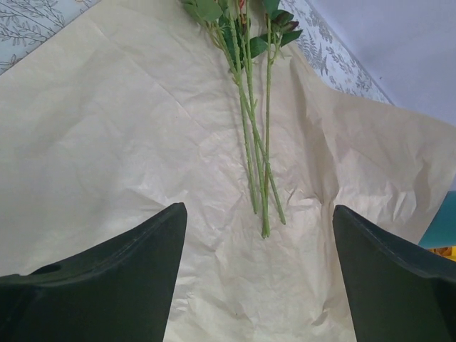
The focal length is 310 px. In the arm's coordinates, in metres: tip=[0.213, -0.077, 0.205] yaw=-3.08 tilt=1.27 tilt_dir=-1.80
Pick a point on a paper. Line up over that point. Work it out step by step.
Paper: pixel (101, 133)
Where the gripper would land: (124, 237)
Offset right in the image ≈ -0.034 m
Offset up in the image ≈ 0.096 m
Image right, in the arm's axes = (cos(yaw), sin(yaw)) = (cos(-3.08), sin(-3.08)) = (-0.998, -0.062)
Image up, in the arm's axes = (-sin(yaw), cos(yaw)) = (0.062, -0.998)
Move = offset right × image right + offset up × image up = -0.034 × (-0.998, -0.062) + 0.096 × (0.062, -0.998) = (0.040, -0.094) m
Goal = tip + move = (0.213, -0.077) + (0.040, -0.094) = (0.253, -0.171) m
Length of the move = √(0.040² + (-0.094)²) = 0.102 m
Lined up before the move (within 0.02 m)? 0.102 ≥ 0.02, so no
